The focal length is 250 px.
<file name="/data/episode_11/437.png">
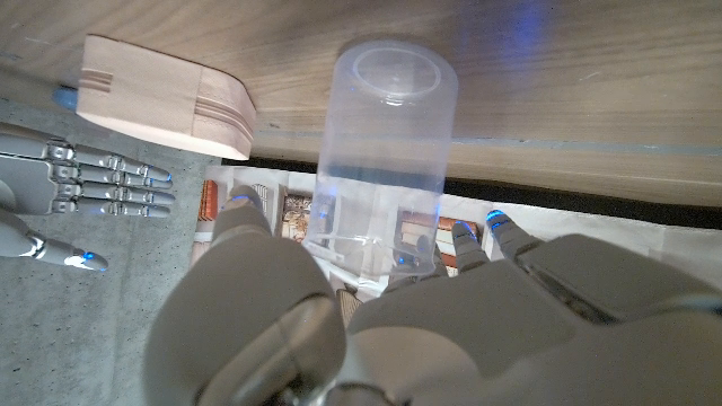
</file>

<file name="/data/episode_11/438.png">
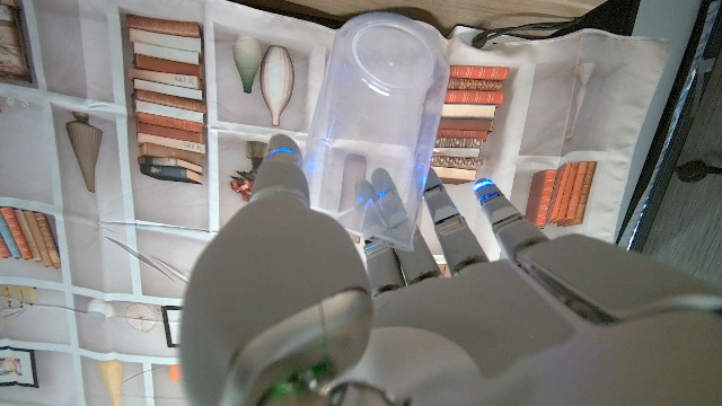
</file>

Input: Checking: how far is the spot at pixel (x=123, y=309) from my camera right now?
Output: 21.3 in
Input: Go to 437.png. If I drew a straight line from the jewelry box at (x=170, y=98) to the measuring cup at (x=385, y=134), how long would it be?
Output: 6.2 in
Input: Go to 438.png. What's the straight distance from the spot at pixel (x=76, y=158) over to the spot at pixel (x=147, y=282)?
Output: 10.1 in
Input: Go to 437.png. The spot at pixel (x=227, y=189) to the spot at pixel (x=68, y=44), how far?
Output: 22.4 in
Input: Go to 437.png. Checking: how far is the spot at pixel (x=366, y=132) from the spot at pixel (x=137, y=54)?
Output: 6.6 in
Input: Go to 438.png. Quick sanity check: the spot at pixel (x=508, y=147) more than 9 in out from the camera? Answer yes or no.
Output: yes
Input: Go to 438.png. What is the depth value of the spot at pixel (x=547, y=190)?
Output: 18.1 in
